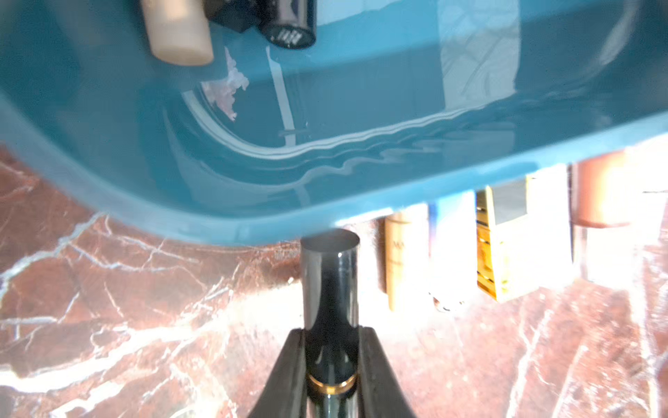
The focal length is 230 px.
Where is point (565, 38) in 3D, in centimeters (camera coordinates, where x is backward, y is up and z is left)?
(-11.7, 7.9, -11.7)

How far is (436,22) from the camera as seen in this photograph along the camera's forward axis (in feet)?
0.351

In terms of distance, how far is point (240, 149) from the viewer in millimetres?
100

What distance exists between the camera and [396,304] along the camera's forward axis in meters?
0.119

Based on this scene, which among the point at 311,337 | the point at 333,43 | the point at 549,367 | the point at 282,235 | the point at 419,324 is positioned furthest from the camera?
the point at 549,367

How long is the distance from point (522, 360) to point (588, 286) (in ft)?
0.209

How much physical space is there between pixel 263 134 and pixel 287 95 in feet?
0.062

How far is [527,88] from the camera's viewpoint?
0.118 metres

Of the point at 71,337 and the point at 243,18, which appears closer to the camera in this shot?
the point at 243,18

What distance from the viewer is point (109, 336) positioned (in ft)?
0.377

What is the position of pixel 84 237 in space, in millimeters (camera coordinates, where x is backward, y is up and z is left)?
(-105, -12, 112)

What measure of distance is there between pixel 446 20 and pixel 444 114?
0.128ft

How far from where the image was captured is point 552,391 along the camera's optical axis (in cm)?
16.9

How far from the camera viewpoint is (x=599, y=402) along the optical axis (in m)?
0.180

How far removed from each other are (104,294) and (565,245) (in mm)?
231

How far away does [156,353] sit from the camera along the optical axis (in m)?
0.120

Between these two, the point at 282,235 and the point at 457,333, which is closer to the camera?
the point at 282,235
